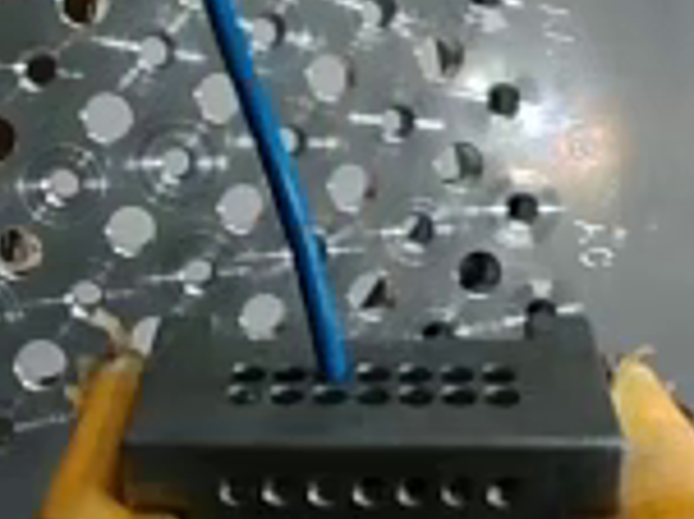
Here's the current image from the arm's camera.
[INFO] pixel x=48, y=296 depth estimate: 24.0 centimetres
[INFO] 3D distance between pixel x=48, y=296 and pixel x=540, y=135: 9.2 centimetres
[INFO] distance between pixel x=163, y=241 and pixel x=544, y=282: 7.0 centimetres
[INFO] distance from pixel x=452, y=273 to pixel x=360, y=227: 1.9 centimetres
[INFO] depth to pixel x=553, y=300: 25.5 centimetres
